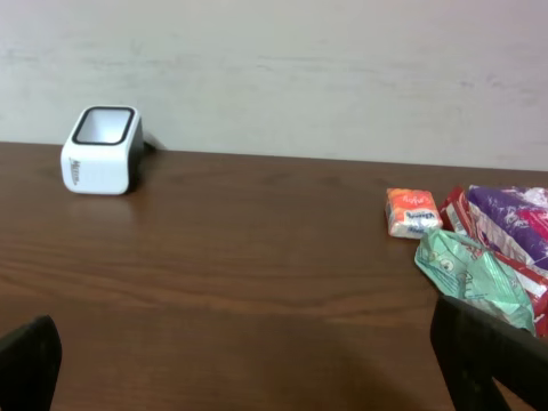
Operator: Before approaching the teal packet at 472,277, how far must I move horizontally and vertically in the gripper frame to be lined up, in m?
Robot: Shift 0.205 m to the right and 0.120 m down.
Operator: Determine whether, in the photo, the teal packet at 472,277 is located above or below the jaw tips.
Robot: In the photo, the teal packet at 472,277 is above the jaw tips.
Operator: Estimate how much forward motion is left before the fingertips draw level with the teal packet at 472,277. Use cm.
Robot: 19.3 cm or so.
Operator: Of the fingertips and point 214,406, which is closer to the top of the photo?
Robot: The fingertips are nearer the top of the photo than point 214,406.
